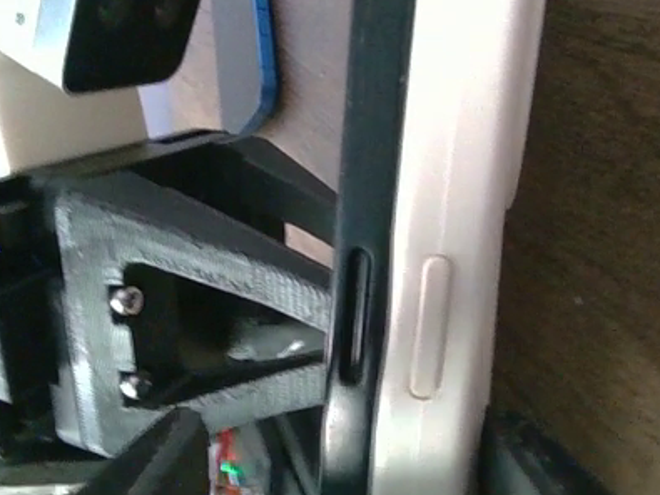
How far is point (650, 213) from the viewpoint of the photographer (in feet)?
0.352

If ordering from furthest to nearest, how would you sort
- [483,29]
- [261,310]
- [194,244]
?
[261,310], [194,244], [483,29]

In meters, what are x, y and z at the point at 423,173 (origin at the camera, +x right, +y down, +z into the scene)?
(0.011, -0.009, 0.075)

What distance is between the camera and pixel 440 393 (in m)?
0.081

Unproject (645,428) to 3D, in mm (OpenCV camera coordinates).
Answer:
(55, 31, 113)

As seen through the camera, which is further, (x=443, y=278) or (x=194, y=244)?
(x=194, y=244)

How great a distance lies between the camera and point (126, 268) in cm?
14.2

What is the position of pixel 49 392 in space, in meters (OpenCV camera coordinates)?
(-0.070, 0.036, 0.164)

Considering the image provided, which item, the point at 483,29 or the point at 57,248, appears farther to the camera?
the point at 57,248

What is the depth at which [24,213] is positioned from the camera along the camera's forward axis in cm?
14.9

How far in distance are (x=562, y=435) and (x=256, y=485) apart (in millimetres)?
241

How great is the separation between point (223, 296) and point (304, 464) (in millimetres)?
132

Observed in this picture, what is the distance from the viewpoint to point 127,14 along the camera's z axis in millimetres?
151

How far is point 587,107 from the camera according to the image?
0.118 metres

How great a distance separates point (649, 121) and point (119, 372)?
12.1 centimetres

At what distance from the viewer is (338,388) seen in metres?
0.087

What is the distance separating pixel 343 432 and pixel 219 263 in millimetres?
59

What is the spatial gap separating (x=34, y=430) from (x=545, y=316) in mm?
124

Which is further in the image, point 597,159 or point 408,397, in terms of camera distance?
point 597,159

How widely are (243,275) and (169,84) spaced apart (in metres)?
0.497

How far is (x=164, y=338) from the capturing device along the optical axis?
0.515 feet

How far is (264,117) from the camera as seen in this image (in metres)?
0.288

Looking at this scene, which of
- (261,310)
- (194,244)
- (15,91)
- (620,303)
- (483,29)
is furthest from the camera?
(261,310)
